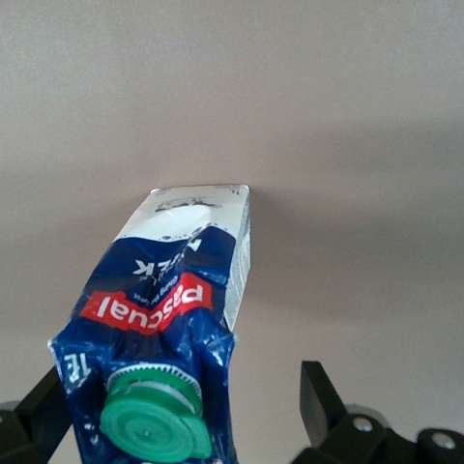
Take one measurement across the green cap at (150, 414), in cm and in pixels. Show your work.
Actual size ≈ 3.0 cm
Edge pixels: (101, 414), (201, 414)
Apparent size = 201 - 101 = 100 px
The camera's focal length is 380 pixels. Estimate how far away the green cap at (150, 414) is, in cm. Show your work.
Depth = focal length × actual size / apparent size = 380 × 3.0 / 100 = 11.4 cm
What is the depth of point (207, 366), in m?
0.117
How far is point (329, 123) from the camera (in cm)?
26.0
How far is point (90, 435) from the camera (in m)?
0.119
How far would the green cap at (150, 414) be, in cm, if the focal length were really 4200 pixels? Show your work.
Depth = focal length × actual size / apparent size = 4200 × 3.0 / 100 = 126.0 cm
